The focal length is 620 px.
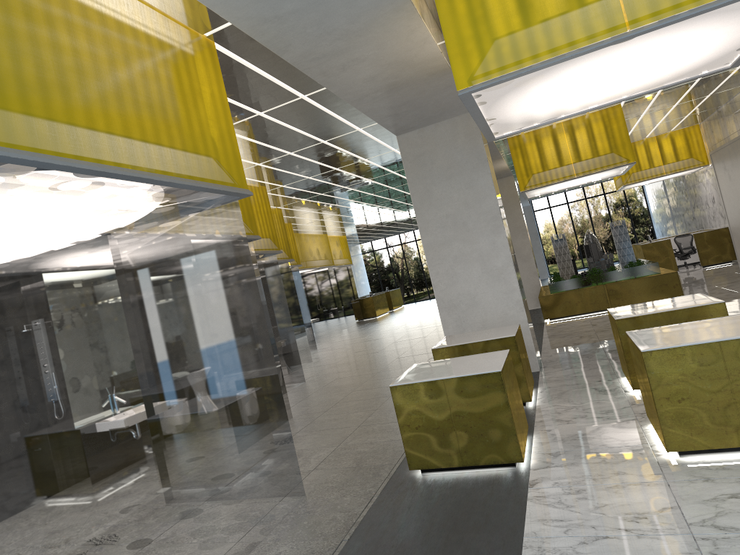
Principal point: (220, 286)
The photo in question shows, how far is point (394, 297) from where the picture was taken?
4777cm

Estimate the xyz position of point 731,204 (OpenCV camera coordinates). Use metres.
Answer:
(19.51, -3.13, 23.50)

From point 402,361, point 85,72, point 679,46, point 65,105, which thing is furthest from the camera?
point 402,361

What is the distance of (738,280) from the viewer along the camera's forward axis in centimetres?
1945

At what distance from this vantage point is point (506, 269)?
1236 centimetres

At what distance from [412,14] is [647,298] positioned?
15407 mm

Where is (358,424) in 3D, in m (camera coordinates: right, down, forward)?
(2.46, 2.47, 11.05)

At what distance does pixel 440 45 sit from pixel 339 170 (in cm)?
981

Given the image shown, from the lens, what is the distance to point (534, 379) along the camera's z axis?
37.8ft

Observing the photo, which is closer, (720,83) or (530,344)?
(530,344)

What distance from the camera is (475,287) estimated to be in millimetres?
12651

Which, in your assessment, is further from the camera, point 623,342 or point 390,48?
point 623,342

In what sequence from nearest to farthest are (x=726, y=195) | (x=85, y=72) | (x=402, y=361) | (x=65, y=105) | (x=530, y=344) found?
1. (x=65, y=105)
2. (x=85, y=72)
3. (x=530, y=344)
4. (x=402, y=361)
5. (x=726, y=195)

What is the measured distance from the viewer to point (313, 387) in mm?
16623

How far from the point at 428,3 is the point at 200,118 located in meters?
3.67

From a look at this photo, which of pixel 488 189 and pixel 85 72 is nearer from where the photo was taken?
pixel 85 72

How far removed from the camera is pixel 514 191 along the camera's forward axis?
24.6 meters

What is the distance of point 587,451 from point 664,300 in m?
4.20

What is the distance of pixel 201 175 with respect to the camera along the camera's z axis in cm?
693

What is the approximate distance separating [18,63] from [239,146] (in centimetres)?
886

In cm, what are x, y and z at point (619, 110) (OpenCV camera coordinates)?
(1158, -511, 1784)

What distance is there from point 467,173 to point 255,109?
15.6 ft

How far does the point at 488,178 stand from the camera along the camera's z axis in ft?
40.7
